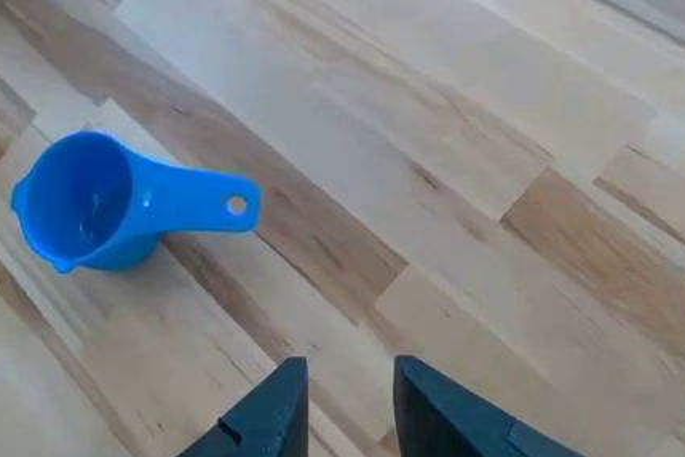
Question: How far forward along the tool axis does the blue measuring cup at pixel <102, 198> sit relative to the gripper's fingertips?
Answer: 23.4 centimeters

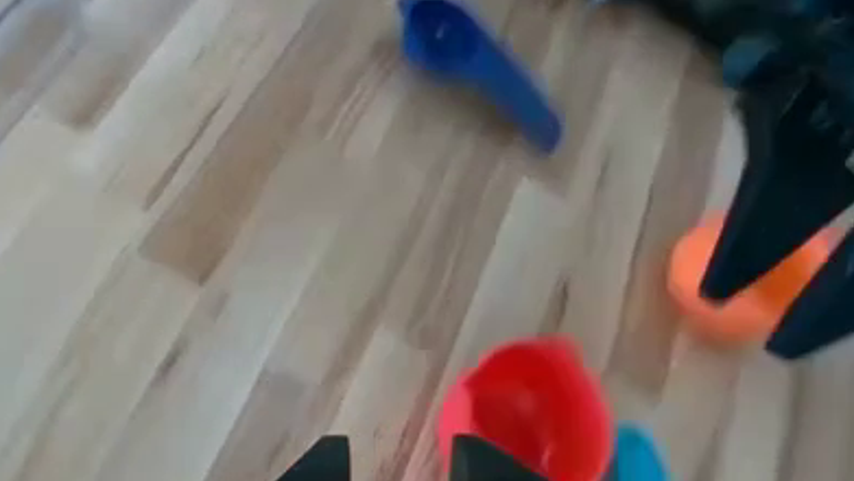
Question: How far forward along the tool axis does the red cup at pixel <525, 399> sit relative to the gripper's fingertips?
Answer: 23.9 centimeters

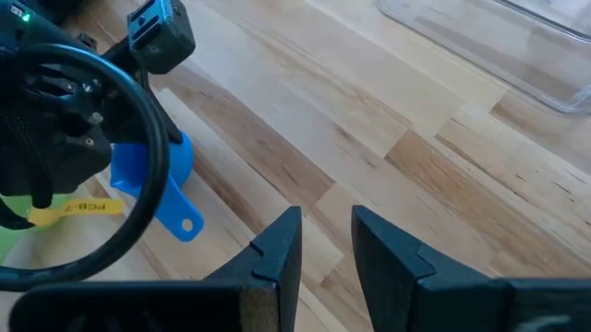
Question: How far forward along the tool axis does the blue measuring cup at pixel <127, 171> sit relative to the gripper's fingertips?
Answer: 16.4 centimeters

